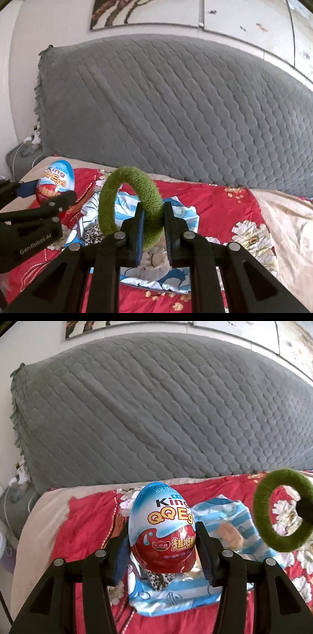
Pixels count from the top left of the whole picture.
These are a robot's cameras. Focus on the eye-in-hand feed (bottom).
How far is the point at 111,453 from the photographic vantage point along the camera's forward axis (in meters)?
0.528

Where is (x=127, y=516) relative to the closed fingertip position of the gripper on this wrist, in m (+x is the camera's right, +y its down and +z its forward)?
(-0.093, 0.071, 0.286)

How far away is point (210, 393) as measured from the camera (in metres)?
0.451

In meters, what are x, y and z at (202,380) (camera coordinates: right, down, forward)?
(0.153, -0.345, 0.427)

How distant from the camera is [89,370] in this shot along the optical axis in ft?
1.237

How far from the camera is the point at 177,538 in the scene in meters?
0.087

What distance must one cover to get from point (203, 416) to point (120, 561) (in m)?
0.535

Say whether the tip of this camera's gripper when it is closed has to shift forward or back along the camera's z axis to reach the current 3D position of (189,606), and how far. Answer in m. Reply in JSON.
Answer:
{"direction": "forward", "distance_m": 0.059}

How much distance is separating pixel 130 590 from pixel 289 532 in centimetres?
46.4

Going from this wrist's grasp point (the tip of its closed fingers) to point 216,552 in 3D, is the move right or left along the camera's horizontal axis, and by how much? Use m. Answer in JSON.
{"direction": "right", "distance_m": 0.025}

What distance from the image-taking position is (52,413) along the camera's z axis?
42.1cm

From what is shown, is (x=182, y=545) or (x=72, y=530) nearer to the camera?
(x=182, y=545)

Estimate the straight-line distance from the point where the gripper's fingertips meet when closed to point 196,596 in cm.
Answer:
24.1

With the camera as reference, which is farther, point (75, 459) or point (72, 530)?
point (75, 459)

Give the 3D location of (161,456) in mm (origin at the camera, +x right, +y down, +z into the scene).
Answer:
(17, -78, 553)

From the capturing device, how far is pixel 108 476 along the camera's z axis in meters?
0.570

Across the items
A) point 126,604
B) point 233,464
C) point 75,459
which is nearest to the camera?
point 126,604

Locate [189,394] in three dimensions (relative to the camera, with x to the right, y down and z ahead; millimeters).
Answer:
(108, -290, 454)

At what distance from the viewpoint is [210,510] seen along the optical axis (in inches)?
14.60

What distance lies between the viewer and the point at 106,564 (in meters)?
0.067

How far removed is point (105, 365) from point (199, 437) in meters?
0.434

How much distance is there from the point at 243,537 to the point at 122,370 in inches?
24.51

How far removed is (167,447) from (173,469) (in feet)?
0.318

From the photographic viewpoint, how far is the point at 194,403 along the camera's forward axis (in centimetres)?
47.0

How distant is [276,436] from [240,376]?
34.6 cm

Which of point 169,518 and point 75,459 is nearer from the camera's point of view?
point 169,518

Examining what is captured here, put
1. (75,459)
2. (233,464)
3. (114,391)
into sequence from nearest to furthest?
1. (114,391)
2. (75,459)
3. (233,464)
